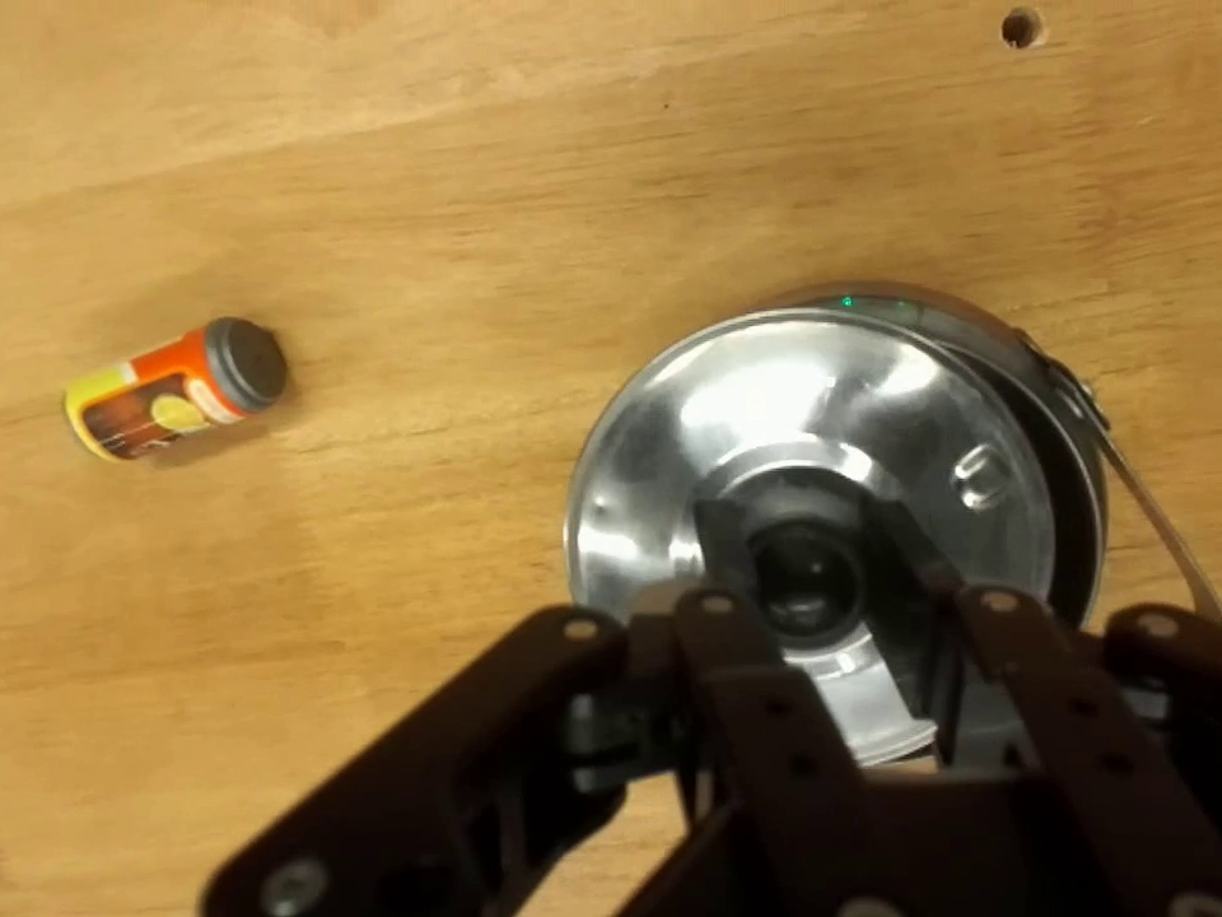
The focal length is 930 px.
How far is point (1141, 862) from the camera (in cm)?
7.4
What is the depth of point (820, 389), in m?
0.180
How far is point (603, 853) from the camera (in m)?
0.316
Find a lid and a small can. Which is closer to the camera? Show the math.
Lid: at (816, 390), depth ≈ 18.1 cm
Small can: at (200, 383), depth ≈ 26.0 cm
Comparison: 18.1 < 26.0
Answer: lid
